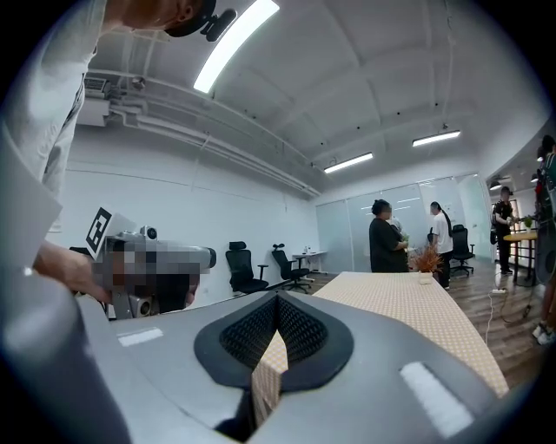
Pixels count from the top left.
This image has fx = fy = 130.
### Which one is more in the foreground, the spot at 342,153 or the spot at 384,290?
The spot at 384,290.

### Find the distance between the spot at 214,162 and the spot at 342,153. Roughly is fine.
3.5 m.

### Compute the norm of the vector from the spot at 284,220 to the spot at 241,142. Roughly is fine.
2.3 m.

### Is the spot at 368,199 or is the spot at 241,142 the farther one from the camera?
The spot at 368,199.

